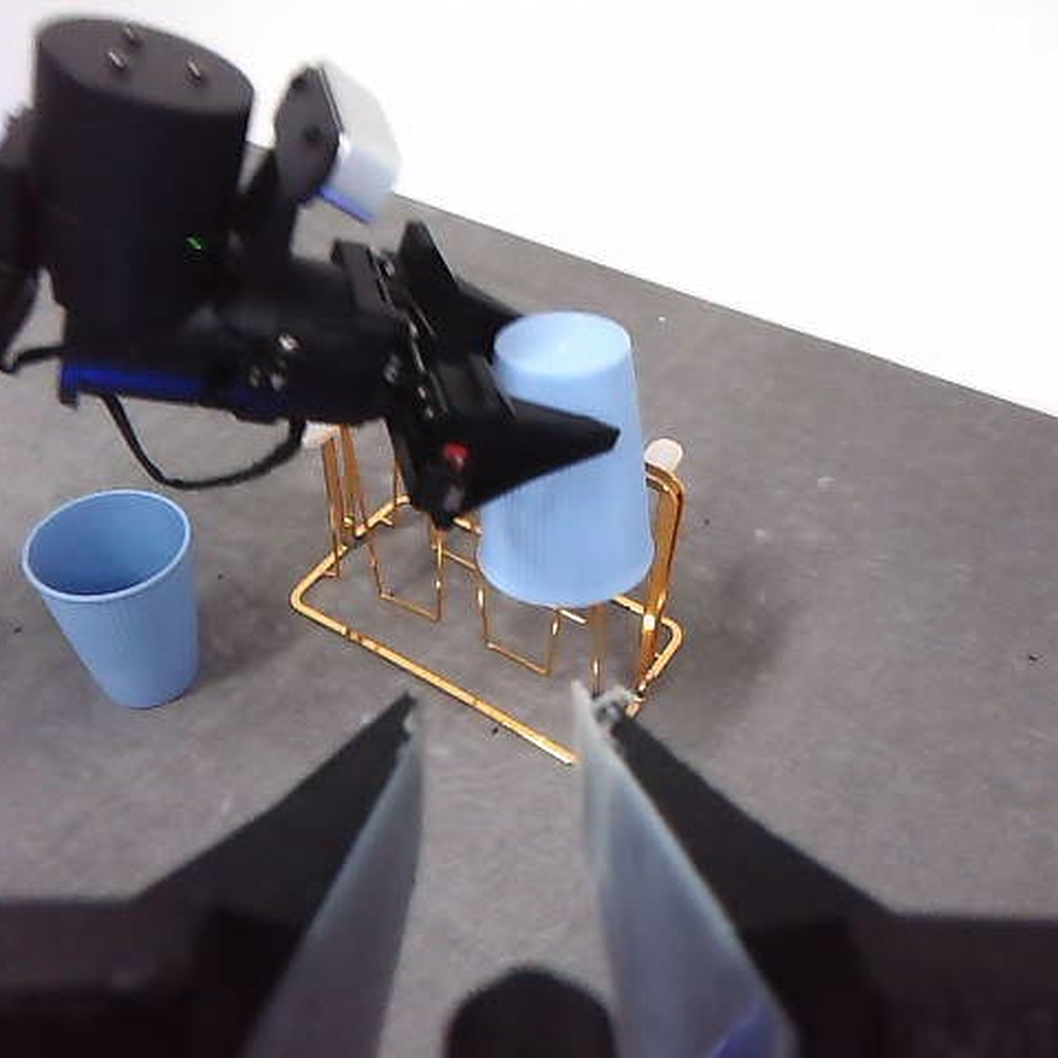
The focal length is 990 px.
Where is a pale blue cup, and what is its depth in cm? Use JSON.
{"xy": [106, 560], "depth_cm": 56.0}
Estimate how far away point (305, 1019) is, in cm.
7.7
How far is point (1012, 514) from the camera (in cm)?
72.6
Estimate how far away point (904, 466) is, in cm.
76.1
